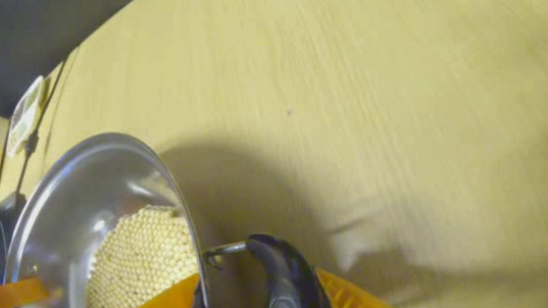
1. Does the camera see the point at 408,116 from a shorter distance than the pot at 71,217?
Yes
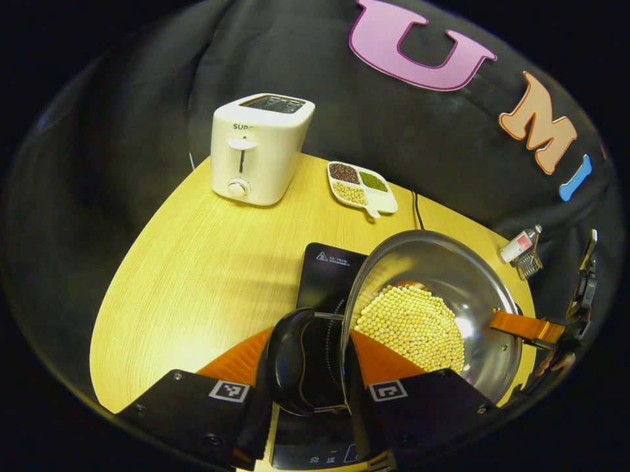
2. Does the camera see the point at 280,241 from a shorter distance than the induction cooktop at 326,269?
No
